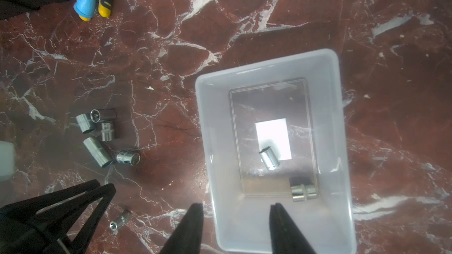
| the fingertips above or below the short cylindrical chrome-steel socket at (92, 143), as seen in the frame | below |
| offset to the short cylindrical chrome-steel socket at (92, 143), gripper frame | 8.6 inches left, then 2.4 inches down, then 5.8 inches forward |
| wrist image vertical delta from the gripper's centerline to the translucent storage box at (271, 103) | 0.5 inches up |
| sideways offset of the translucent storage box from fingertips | 1.6 inches right |
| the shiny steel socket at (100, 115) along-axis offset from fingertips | 5.7 inches |
